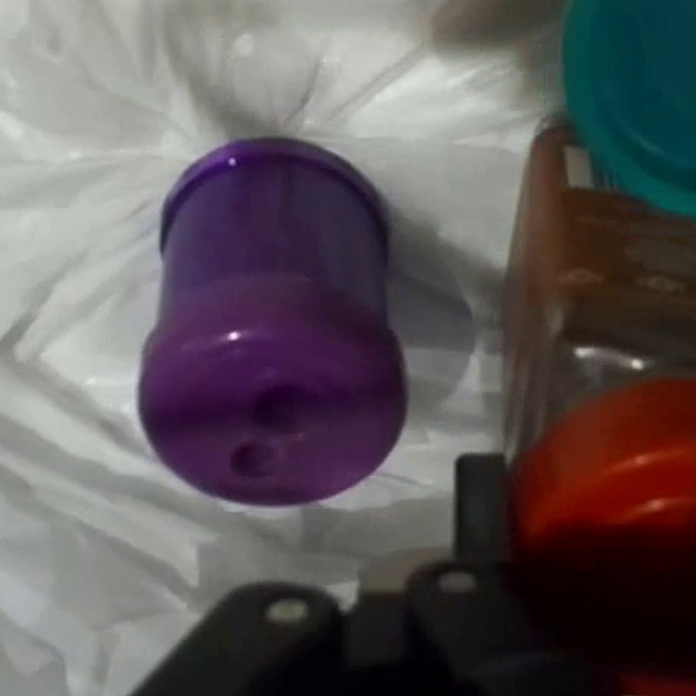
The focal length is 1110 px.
Can I get the width of the glossy purple container at <275, 379>?
Options: 0.038 meters | 0.066 meters | 0.022 meters | 0.012 meters
-> 0.038 meters
how big is the glossy purple container at <275, 379> lengthwise
Options: 0.072 meters | 0.147 meters
-> 0.072 meters
